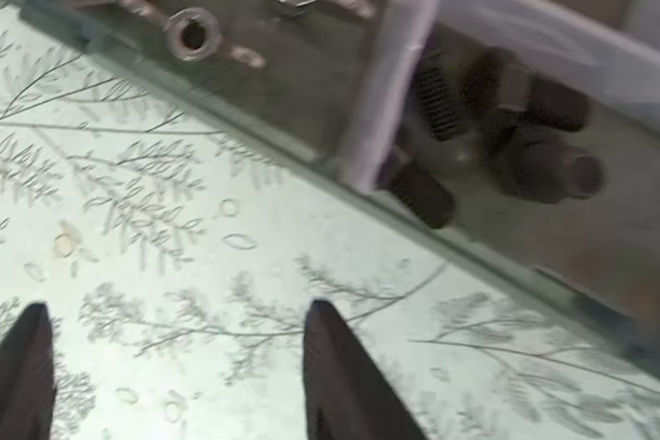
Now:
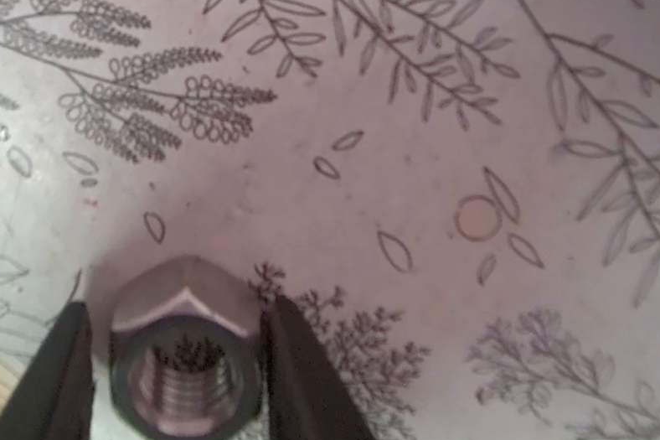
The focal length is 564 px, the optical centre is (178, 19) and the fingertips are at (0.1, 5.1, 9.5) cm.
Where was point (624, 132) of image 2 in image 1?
[110, 189]
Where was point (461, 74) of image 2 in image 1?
[40, 182]
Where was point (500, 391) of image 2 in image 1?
[98, 333]
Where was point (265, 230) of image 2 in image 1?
out of view
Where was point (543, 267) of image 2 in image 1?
[98, 261]
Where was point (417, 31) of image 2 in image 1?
[19, 169]
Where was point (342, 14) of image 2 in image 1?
out of view
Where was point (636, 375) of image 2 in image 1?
[155, 306]
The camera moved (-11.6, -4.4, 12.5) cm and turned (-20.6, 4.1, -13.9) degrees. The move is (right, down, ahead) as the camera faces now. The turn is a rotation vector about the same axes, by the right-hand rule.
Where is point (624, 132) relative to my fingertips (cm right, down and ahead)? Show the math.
Same point in image 1: (110, 189)
Lens distortion: small
With the camera's turn undone = (110, 189) rotated by (20.6, -4.1, 13.9) degrees = (58, -42)
Parallax in x = 58 − 624 = -566 px
Pixels from centre = 58 − 178 = -120 px
Depth = (focal length × move right − pixels from centre × move ahead) ÷ parallax = (564 × (-11.6) − (-120) × 12.5) ÷ (-566) = (-6542.4 − (-1500)) ÷ (-566) = -5042.4 ÷ (-566) = 8.9 cm
Right of the camera = (x − centre x) × depth ÷ focal length = (624 − 178) × 8.9 ÷ 564 = 7.0 cm
Down from the camera = (y − centre y) × depth ÷ focal length = (132 − 19) × 8.9 ÷ 564 = 1.8 cm
Offset = (right, down, depth) − fingertips = (7.0, 1.8, 8.9) − (0.1, 5.1, 9.5) = (6.9, -3.3, -0.6) cm
Would closing now pinch that exact spot? no
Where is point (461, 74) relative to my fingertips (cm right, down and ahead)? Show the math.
Same point in image 1: (40, 182)
Lens distortion: small
With the camera's turn undone = (40, 182) rotated by (20.6, -4.1, 13.9) degrees = (-10, -64)
Parallax in x = -10 − 461 = -471 px
Pixels from centre = -10 − 178 = -188 px
Depth = (focal length × move right − pixels from centre × move ahead) ÷ parallax = (564 × (-11.6) − (-188) × 12.5) ÷ (-471) = (-6542.4 − (-2350)) ÷ (-471) = -4192.4 ÷ (-471) = 8.9 cm
Right of the camera = (x − centre x) × depth ÷ focal length = (461 − 178) × 8.9 ÷ 564 = 4.5 cm
Down from the camera = (y − centre y) × depth ÷ focal length = (74 − 19) × 8.9 ÷ 564 = 0.9 cm
Offset = (right, down, depth) − fingertips = (4.5, 0.9, 8.9) − (0.1, 5.1, 9.5) = (4.4, -4.2, -0.6) cm
Would closing now pinch that exact spot? no
